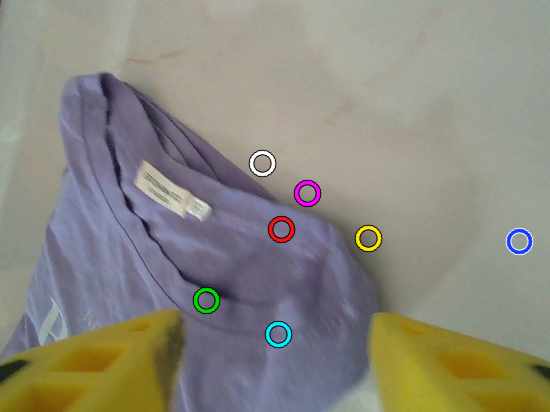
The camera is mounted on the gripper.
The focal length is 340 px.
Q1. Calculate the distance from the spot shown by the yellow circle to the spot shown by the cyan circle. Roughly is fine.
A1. around 7 centimeters

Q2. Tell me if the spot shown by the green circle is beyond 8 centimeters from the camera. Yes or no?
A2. yes

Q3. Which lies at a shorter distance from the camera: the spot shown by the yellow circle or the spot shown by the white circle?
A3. the spot shown by the yellow circle

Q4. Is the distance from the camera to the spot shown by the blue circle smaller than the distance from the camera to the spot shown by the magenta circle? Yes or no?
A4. yes

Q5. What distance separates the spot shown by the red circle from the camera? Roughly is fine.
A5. around 18 centimeters

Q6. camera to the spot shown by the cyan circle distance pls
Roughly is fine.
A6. around 18 centimeters

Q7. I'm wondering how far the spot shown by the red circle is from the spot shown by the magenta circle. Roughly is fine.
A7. around 3 centimeters

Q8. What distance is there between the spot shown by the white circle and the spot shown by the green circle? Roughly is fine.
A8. around 9 centimeters

